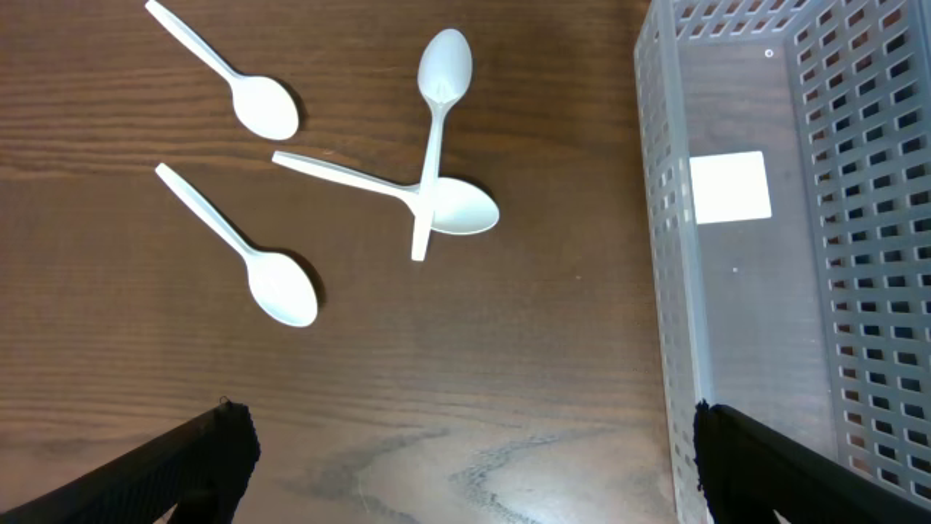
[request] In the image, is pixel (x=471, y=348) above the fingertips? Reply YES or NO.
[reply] YES.
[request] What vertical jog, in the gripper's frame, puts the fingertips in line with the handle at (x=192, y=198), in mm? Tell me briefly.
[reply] You'd move 35 mm down.
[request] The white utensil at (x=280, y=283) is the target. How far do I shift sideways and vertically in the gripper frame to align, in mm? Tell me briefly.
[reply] It's 127 mm to the left and 81 mm down.
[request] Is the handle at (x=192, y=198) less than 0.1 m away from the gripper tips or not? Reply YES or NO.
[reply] NO
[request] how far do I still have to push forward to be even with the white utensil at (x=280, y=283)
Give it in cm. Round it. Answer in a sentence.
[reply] Depth-wise, along the approach, the white utensil at (x=280, y=283) lies in front of the fingers by 21 cm.
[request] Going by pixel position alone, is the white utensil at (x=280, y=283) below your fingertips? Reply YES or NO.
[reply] NO.
